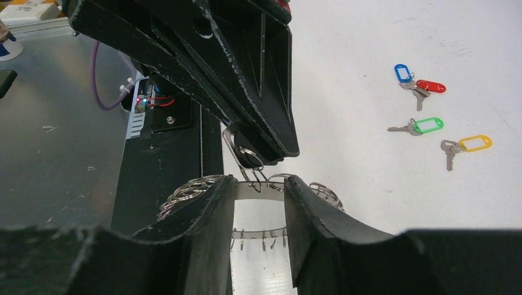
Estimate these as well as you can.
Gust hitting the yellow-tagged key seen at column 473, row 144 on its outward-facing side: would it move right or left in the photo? Left
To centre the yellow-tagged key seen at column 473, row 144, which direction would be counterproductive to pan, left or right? Left
